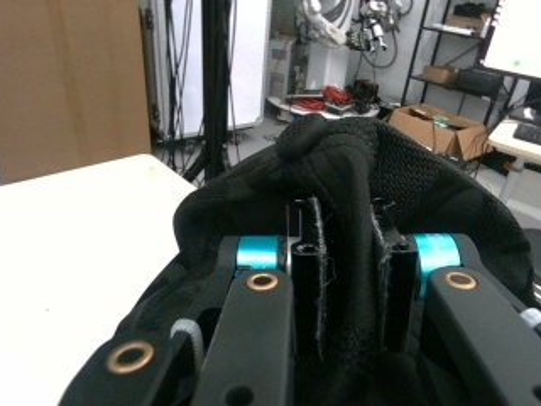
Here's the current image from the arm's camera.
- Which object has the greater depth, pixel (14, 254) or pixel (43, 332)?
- pixel (14, 254)
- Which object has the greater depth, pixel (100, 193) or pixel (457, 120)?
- pixel (457, 120)
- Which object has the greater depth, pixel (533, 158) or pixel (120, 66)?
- pixel (120, 66)
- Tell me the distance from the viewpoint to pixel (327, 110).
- 301.0 cm
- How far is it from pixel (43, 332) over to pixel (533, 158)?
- 131.9 cm
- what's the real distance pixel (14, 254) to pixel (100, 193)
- 19.0 cm
